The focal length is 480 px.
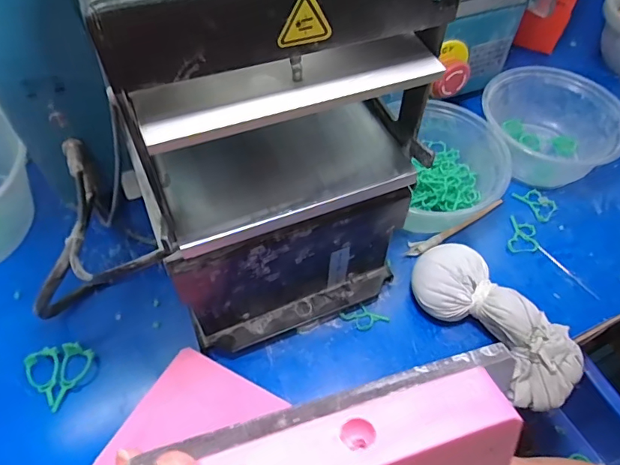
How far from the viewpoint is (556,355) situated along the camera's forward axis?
0.321 meters

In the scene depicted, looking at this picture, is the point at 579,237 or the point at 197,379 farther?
the point at 579,237

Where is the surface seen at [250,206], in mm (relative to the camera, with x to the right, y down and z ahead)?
(-31, -14, 252)

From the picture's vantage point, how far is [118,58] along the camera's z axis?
0.528 ft

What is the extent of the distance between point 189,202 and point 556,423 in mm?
417

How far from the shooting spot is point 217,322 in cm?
34.2

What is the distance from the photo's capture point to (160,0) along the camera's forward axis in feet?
0.501

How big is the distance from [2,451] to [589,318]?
0.440 metres

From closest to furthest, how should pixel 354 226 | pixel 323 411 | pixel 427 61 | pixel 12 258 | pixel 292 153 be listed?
pixel 323 411, pixel 427 61, pixel 292 153, pixel 354 226, pixel 12 258

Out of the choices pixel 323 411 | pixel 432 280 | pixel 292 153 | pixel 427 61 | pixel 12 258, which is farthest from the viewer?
pixel 12 258

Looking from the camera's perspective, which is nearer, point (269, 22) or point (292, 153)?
point (269, 22)

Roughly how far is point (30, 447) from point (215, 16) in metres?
0.322

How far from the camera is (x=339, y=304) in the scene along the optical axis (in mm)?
367

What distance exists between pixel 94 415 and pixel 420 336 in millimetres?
249

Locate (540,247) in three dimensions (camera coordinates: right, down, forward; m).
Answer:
(0.206, 0.014, 0.409)

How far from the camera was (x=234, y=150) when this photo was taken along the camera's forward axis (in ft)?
0.906

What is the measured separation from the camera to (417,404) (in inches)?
5.99

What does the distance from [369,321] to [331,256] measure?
0.071m

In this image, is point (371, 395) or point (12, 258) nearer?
point (371, 395)

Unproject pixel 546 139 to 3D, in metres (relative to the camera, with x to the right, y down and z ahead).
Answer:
(0.250, -0.098, 0.484)

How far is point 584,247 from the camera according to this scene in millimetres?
410

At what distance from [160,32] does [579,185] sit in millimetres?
420

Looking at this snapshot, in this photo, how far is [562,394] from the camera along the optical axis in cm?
32.2
